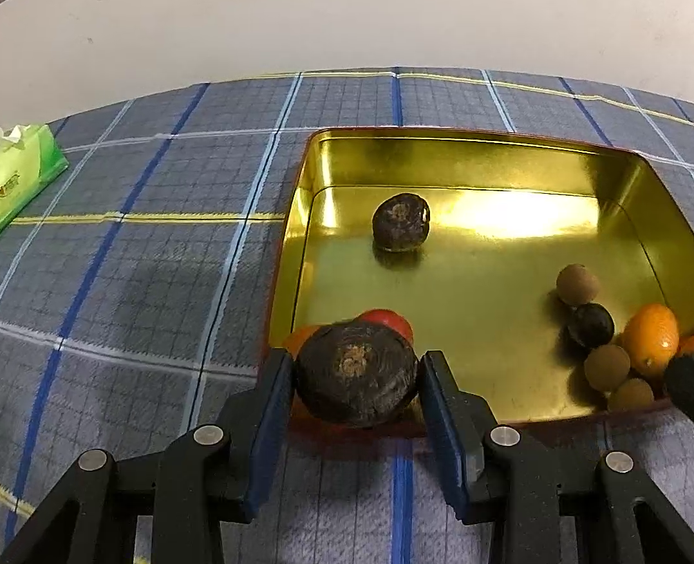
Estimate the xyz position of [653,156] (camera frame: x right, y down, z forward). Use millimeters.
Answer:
(307, -120, 293)

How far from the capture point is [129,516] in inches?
2.54

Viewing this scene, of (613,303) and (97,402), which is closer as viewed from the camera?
(97,402)

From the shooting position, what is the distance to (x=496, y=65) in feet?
1.598

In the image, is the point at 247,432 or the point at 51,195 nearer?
the point at 247,432

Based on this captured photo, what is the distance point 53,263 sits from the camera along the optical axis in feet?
0.795

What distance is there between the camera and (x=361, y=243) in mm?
237

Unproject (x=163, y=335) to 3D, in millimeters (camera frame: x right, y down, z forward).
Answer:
(-103, 31, 206)

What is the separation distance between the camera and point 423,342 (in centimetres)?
19.7

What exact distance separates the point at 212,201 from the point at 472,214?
180mm

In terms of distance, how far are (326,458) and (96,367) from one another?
14.1 cm

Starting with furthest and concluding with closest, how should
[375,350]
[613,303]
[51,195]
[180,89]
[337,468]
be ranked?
[180,89] → [51,195] → [613,303] → [337,468] → [375,350]

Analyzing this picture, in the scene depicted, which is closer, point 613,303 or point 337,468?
point 337,468

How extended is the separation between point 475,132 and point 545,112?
0.580ft

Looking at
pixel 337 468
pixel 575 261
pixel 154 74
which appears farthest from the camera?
pixel 154 74

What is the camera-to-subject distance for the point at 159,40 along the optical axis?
0.447 meters

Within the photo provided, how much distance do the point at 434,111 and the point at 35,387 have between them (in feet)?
1.250

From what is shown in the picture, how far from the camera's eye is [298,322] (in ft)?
0.679

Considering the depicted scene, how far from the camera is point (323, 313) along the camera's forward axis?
21.0cm

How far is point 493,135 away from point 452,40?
0.345 m

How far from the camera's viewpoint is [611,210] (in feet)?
0.806

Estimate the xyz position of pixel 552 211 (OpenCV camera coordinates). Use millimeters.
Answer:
(143, -47, 246)

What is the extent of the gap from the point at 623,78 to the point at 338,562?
2.394ft
